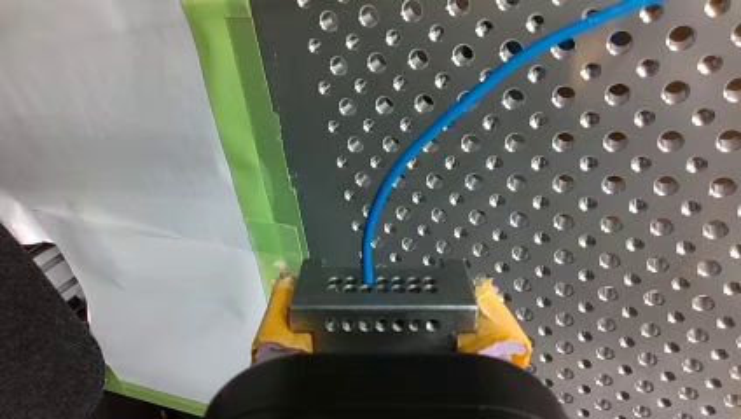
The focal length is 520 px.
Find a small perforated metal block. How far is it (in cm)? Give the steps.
Position in the image: (402, 315)
Opposite edges: (290, 306), (476, 306)
Apparent size = 476 − 290 = 186 px
Real size ≈ 3.9 cm
Depth = focal length × real size ÷ apparent size = 520 × 3.9 ÷ 186 = 10.9 cm
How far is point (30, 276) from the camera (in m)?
0.506
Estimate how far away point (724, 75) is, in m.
0.190
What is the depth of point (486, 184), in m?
0.252
